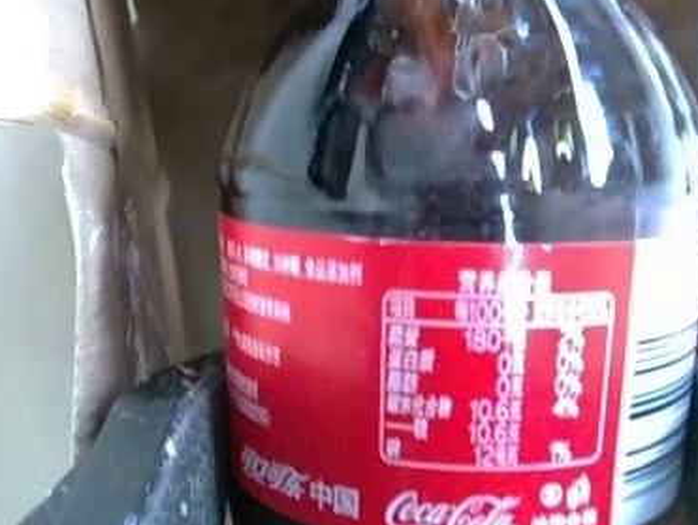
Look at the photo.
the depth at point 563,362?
~2.6 in
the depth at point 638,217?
~2.9 in
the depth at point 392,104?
~2.7 in
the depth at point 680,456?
~3.4 in
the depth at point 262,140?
~3.1 in
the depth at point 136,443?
~2.8 in
